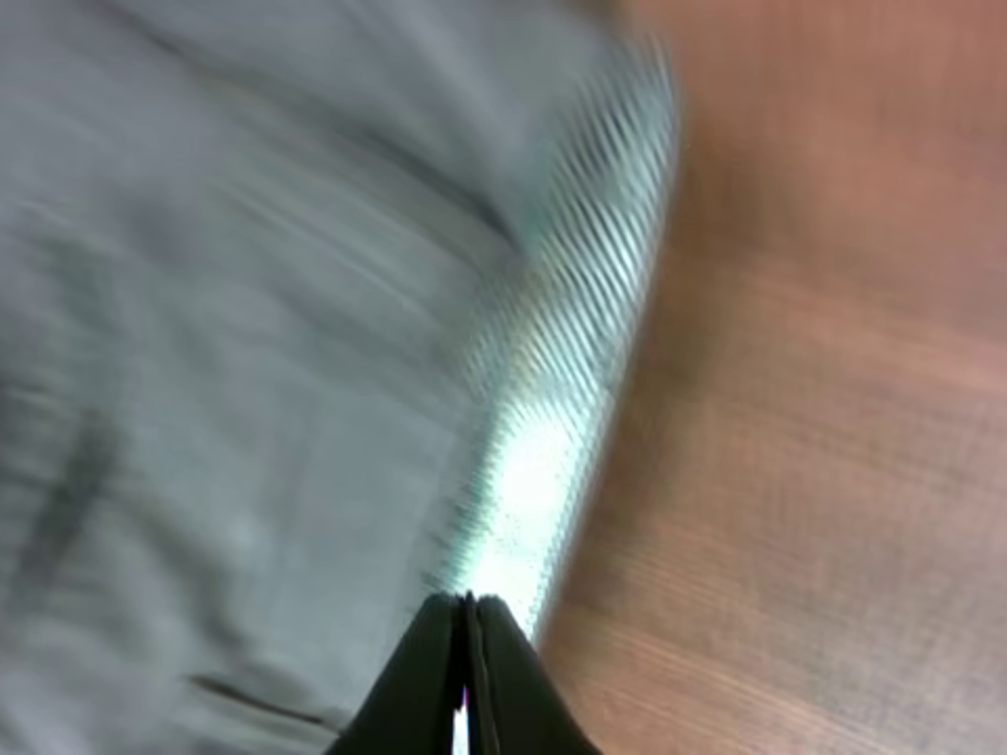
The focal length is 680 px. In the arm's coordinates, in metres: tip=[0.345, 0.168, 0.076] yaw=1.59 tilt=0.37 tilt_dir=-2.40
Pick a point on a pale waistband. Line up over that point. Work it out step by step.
Pale waistband: pixel (554, 422)
Spot straight below the gripper: (546, 460)
Error right in the picture ≈ 0.001 m
Error up in the picture ≈ 0.011 m
Picture right, in the arm's axes = (cos(yaw), sin(yaw)) = (cos(1.59), sin(1.59)) = (-0.019, 1.000)
Picture up, in the arm's axes = (-sin(yaw), cos(yaw)) = (-1.000, -0.019)
Move = error right × picture right + error up × picture up = 0.001 × (-0.019, 1.000) + 0.011 × (-1.000, -0.019) = (-0.011, 0.001) m
Goal = tip + move = (0.345, 0.168) + (-0.011, 0.001) = (0.334, 0.169) m
Length of the move = √((-0.011)² + 0.001²) = 0.011 m
Lined up before the move (within 0.02 m)? 0.011 < 0.02, so yes
